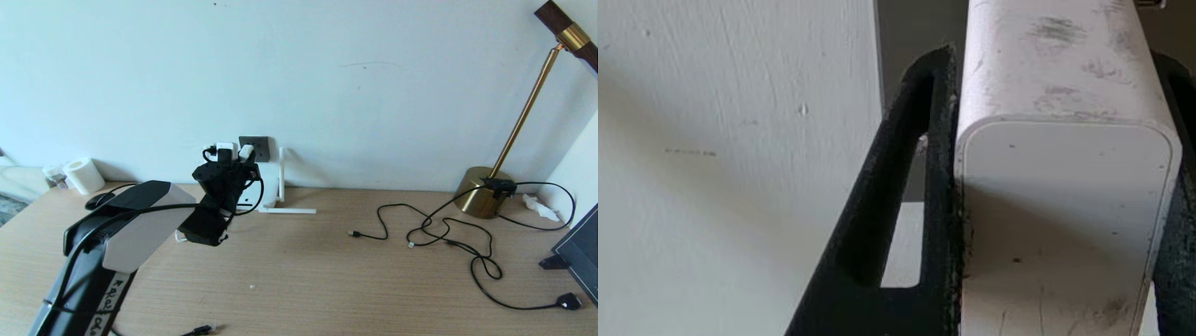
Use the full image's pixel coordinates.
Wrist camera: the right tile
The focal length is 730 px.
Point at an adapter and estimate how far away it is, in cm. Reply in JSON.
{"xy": [1063, 137], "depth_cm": 9.3}
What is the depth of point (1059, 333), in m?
0.11
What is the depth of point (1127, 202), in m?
0.10
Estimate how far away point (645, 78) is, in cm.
17.4
